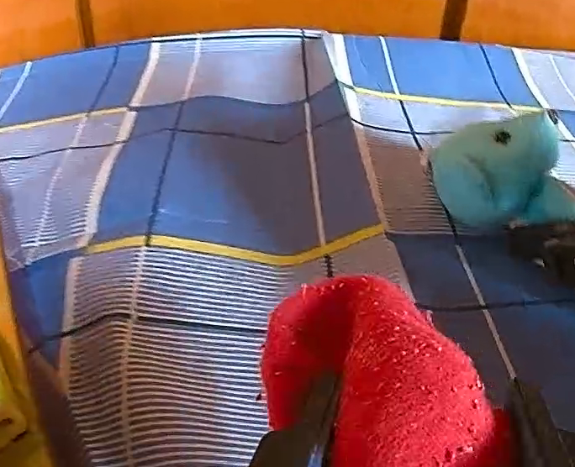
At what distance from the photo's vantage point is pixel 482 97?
0.394 m

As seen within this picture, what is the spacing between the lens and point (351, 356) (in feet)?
0.363

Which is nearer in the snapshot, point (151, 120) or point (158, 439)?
point (158, 439)

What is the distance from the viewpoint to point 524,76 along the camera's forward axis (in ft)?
1.380

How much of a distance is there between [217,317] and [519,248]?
15.4cm

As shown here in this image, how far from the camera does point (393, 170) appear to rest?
31.3cm

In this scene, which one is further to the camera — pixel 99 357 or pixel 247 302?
pixel 247 302

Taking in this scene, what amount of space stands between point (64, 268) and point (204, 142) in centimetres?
12.5

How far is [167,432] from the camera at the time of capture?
19.0cm

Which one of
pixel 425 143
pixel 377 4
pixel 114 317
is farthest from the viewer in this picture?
pixel 377 4

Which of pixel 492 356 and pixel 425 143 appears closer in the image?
pixel 492 356

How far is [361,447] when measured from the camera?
88mm

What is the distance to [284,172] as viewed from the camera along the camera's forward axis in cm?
31.8

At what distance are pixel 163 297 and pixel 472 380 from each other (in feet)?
0.552

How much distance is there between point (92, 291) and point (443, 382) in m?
0.191

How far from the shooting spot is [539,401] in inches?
3.62

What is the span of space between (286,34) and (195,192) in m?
0.233

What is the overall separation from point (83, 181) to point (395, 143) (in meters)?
0.205

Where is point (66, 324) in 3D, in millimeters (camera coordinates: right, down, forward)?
(-109, 41, 232)

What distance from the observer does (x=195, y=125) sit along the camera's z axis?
35.0cm

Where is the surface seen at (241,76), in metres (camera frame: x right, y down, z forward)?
(-0.042, -0.126, 0.410)

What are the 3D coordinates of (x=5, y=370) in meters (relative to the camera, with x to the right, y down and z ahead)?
(-0.137, 0.060, 0.212)

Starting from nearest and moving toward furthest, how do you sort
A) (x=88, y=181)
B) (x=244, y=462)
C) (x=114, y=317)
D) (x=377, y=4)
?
1. (x=244, y=462)
2. (x=114, y=317)
3. (x=88, y=181)
4. (x=377, y=4)
